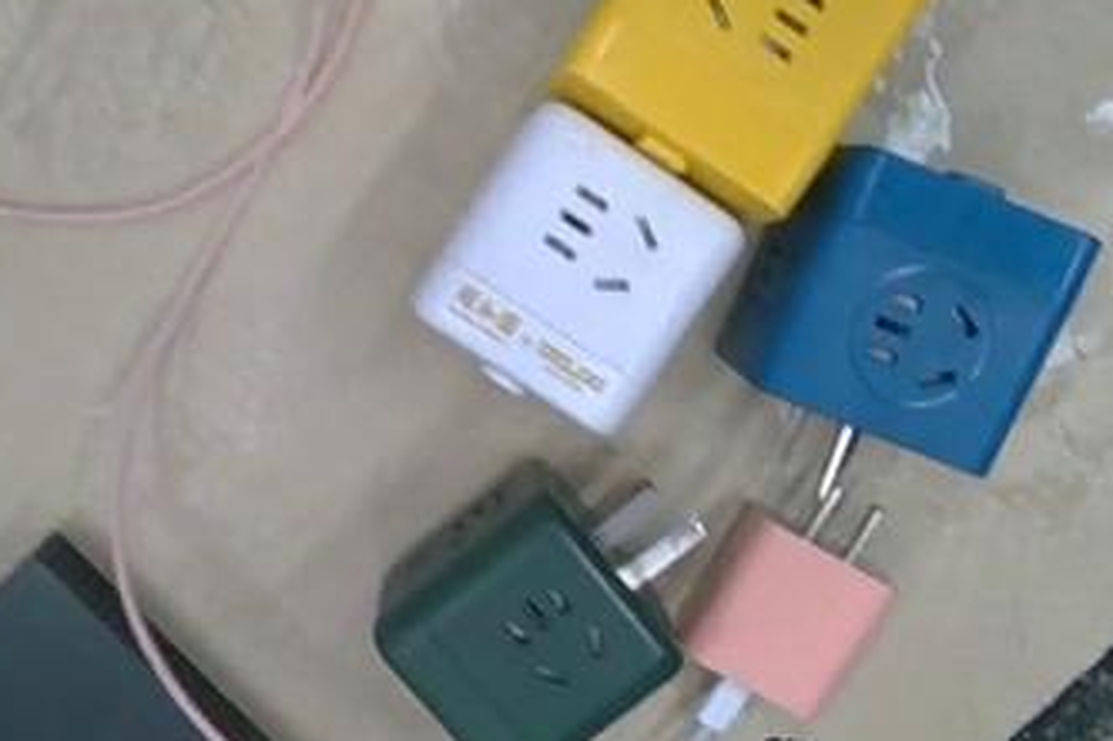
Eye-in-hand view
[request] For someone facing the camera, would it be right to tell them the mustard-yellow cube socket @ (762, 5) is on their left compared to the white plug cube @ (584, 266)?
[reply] Yes.
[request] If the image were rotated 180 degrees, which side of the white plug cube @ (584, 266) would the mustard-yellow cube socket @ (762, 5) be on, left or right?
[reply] Left.
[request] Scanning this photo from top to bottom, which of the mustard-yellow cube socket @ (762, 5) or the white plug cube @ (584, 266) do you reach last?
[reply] The white plug cube.
